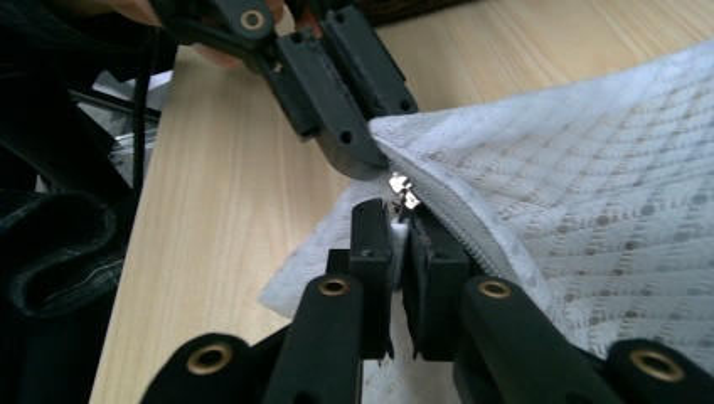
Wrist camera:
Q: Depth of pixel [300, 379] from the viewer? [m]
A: Around 0.046 m.
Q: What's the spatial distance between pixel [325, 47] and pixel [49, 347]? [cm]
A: About 25.6 cm, straight-line.
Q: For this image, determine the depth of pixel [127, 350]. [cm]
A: That's 15.2 cm.
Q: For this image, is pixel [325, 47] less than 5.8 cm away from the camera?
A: no
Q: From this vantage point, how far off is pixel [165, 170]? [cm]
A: Looks like 20.7 cm.
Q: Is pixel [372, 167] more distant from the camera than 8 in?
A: no
